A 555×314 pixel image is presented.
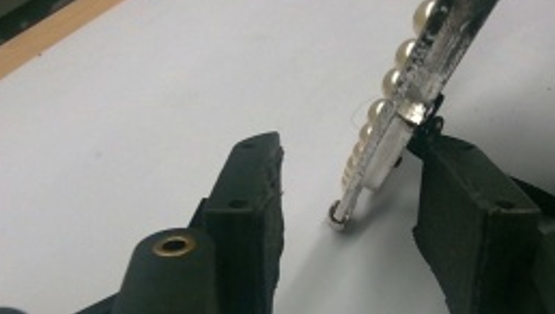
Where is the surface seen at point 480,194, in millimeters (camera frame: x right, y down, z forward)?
(35, 6, 77)

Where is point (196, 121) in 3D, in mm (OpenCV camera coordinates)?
(-41, -18, 249)

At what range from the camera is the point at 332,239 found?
0.178 meters

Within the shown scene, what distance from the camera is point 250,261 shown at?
0.083 m

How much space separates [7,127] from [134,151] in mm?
94

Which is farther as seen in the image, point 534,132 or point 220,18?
point 220,18

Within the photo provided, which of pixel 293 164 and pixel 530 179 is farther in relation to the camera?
pixel 293 164

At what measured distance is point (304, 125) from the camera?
22.8 centimetres

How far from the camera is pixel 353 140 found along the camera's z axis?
0.214 meters

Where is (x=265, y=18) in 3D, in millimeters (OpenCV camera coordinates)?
(-7, -90, 314)

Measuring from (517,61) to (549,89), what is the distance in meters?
0.026

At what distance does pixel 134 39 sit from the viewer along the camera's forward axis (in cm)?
32.9

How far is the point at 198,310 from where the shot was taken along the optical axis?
63mm

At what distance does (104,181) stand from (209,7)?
0.165 metres

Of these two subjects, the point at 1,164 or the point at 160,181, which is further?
the point at 1,164

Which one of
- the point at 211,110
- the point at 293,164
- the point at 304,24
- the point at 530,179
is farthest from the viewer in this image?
the point at 304,24

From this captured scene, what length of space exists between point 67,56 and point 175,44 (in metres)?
0.077

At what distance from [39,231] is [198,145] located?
8.0 cm

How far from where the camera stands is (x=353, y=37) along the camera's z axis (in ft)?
0.905

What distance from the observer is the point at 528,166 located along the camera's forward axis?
0.181 m

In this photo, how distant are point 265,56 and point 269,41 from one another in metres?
0.017

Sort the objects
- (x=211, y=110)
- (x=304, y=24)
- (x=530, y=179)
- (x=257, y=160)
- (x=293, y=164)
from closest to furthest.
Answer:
(x=257, y=160) < (x=530, y=179) < (x=293, y=164) < (x=211, y=110) < (x=304, y=24)

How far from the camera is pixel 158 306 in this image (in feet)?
0.211
